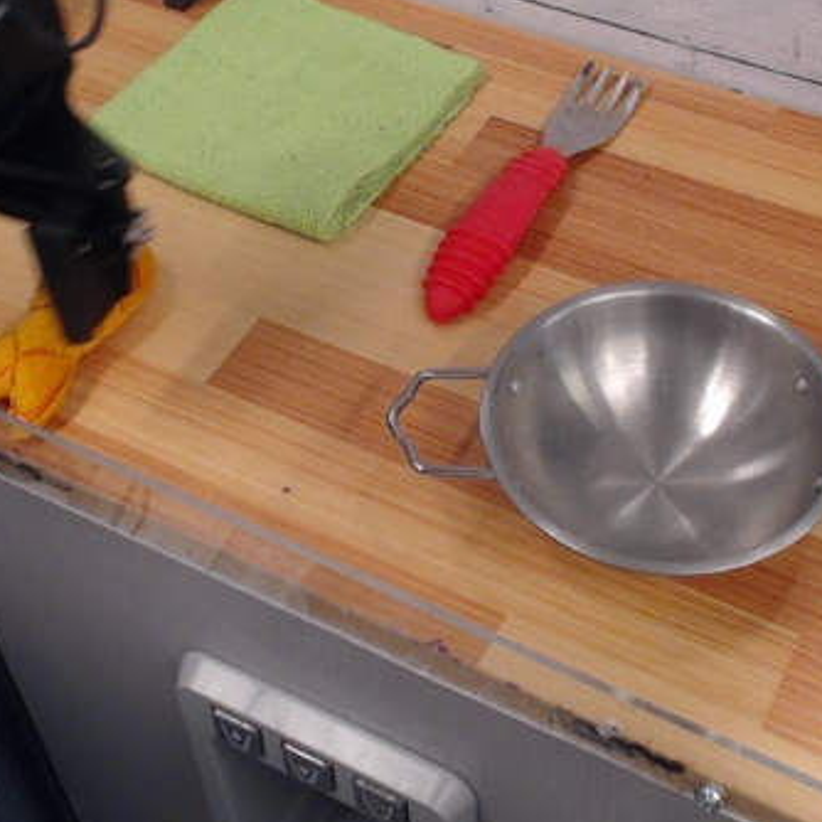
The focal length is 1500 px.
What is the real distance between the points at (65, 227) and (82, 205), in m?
0.007
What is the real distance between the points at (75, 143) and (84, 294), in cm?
4.3
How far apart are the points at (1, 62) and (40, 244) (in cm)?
4.8
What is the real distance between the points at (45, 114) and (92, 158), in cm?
2.3
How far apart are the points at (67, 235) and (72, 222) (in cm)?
0.4
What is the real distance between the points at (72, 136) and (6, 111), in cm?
1.9
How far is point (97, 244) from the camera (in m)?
0.40
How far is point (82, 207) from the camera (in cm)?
38.8
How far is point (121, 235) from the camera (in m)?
0.39
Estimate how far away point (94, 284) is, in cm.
41.9
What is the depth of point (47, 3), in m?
0.39
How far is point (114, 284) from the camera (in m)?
0.43
